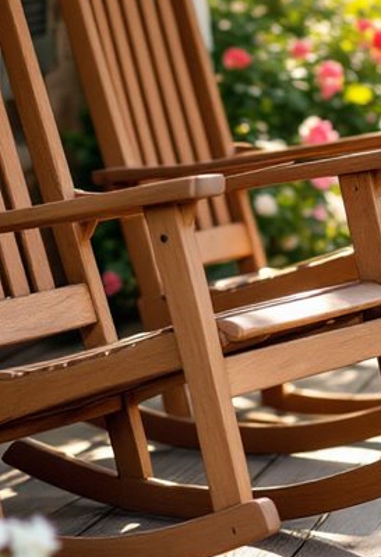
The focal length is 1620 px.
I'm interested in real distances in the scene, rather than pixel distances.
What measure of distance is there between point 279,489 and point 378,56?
8.02ft

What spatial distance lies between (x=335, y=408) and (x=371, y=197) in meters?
0.87

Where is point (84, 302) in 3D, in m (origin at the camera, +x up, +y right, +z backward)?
(-0.04, -0.19, -2.87)

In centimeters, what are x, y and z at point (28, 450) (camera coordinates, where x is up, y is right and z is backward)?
(-31, -29, -296)

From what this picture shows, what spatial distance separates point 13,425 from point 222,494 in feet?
1.26

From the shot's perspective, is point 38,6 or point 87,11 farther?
point 38,6

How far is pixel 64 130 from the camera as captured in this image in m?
4.56

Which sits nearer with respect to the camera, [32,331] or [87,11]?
[32,331]

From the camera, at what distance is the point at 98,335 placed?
2.89 meters

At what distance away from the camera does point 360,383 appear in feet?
12.6

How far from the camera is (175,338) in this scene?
95.1 inches

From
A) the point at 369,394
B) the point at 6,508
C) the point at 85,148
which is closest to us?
the point at 6,508

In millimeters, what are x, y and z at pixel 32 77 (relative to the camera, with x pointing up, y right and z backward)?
(368, -289, -2950)

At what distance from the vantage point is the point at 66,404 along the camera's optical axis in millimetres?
2590

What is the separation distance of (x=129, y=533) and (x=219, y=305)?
0.64 meters

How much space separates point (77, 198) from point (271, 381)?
42 cm

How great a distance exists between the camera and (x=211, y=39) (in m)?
4.71

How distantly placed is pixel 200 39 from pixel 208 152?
0.26 meters

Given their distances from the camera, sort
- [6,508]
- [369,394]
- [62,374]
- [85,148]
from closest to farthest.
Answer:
[62,374], [6,508], [369,394], [85,148]

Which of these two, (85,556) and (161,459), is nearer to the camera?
(85,556)

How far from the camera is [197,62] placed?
3684 mm

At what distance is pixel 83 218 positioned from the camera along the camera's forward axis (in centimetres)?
245

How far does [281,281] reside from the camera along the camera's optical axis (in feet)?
10.1
